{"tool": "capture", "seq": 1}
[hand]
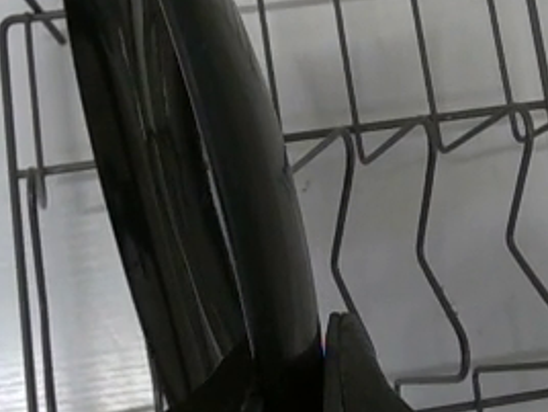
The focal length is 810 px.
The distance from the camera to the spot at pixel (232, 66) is 11.1cm.
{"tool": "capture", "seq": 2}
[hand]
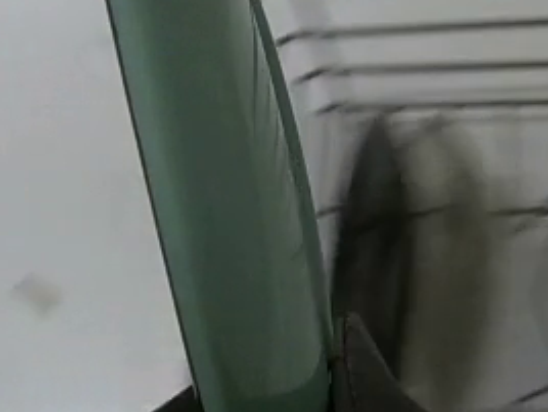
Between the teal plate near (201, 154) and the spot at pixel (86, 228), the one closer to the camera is the teal plate near (201, 154).
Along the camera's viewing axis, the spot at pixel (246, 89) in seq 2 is 9.4cm out.
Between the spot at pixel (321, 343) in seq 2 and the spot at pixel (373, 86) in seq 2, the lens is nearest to the spot at pixel (321, 343) in seq 2.
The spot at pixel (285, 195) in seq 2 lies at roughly 10.1cm from the camera.
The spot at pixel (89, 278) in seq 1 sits 32.2cm from the camera.
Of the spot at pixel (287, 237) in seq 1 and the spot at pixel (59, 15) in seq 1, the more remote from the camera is the spot at pixel (59, 15) in seq 1.
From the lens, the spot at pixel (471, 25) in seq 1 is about 33.5cm away.
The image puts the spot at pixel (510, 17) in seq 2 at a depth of 45.1cm.
